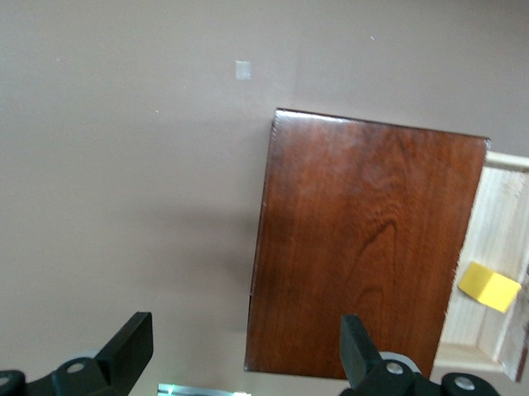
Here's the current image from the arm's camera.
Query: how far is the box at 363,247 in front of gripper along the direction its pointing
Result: Approx. 23.3 centimeters.
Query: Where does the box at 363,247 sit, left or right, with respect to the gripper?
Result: Right.
